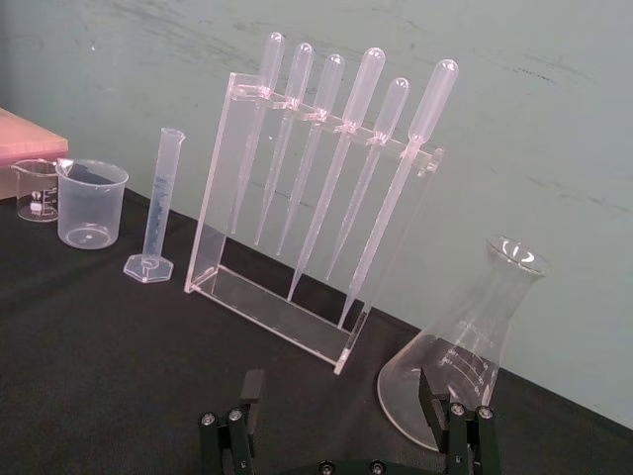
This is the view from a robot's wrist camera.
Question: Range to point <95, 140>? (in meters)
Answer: approximately 0.819 metres

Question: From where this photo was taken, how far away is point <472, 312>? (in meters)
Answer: approximately 0.260 metres

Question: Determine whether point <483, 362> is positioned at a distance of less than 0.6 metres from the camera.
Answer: yes

